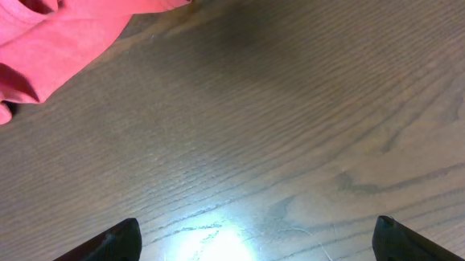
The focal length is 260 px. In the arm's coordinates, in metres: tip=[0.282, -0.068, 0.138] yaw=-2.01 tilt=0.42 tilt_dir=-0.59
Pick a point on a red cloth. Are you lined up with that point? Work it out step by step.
Red cloth: pixel (58, 33)
Spot straight below the gripper: (245, 178)
Error right in the image ≈ -0.165 m
Error up in the image ≈ 0.129 m
Image right, in the arm's axes = (cos(yaw), sin(yaw)) = (cos(-2.01), sin(-2.01)) = (-0.425, -0.905)
Image up, in the arm's axes = (-sin(yaw), cos(yaw)) = (0.905, -0.425)
Move = error right · image right + error up · image up = -0.165 · (-0.425, -0.905) + 0.129 · (0.905, -0.425) = (0.187, 0.095) m
Goal = tip + move = (0.282, -0.068) + (0.187, 0.095) = (0.469, 0.027) m
Length of the move = √(0.187² + 0.095²) = 0.210 m
Lined up (within 0.02 m)? 0.210 ≥ 0.02, so no
